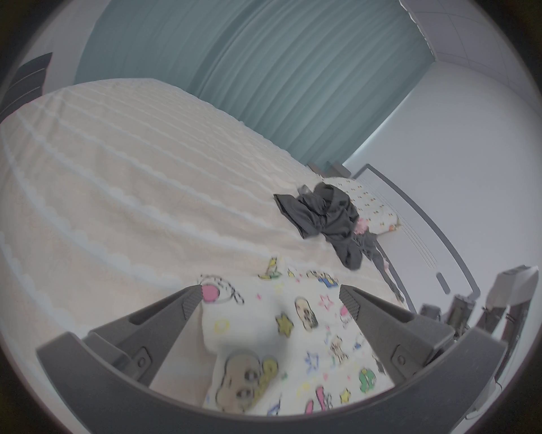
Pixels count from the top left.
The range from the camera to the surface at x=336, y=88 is 1.018 m.
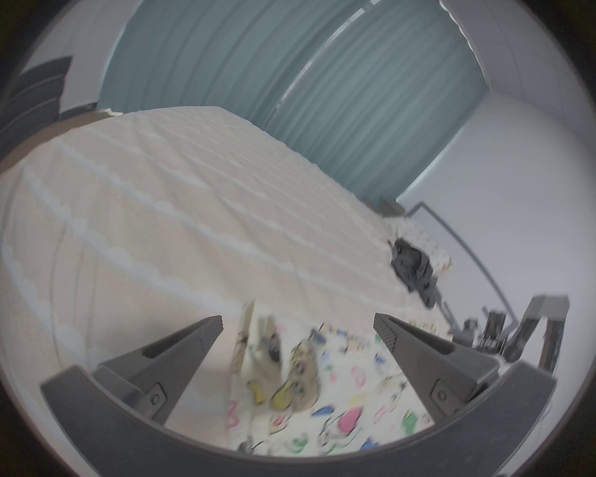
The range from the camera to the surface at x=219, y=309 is 0.125 m.
